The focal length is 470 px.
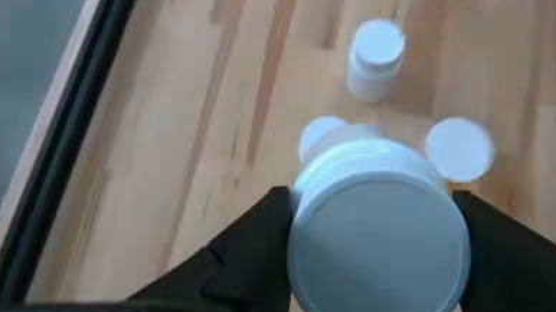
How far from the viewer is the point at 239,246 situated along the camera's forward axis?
0.077 m

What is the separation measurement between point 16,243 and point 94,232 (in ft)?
0.168

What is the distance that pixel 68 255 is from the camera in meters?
0.374

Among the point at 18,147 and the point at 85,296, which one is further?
the point at 18,147

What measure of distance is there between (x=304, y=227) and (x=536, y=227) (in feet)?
1.056

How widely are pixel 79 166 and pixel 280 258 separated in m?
0.346

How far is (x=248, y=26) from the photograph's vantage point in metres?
0.413

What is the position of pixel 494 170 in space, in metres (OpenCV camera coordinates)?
(0.174, 0.012, 0.357)

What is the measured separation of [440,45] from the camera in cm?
39.1

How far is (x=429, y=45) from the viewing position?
392mm

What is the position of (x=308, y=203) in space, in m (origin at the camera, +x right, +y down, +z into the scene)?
(0.006, 0.009, 0.089)

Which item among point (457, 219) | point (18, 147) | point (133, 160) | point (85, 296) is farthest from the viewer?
point (18, 147)

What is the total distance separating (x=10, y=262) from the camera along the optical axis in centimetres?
36.3

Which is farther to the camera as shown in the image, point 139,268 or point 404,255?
point 139,268

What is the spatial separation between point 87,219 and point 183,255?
3.19 inches

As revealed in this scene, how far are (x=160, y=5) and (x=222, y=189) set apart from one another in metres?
0.180

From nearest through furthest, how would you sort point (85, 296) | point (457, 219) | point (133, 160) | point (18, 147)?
point (457, 219)
point (85, 296)
point (133, 160)
point (18, 147)

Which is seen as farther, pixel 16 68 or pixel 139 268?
pixel 16 68

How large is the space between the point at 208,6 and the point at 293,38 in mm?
83

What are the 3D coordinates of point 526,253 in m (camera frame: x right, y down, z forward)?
(0.040, 0.016, 0.071)

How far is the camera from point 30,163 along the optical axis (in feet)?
1.291

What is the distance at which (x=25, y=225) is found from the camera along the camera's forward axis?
1.214 ft

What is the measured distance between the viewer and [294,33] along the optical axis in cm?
40.8
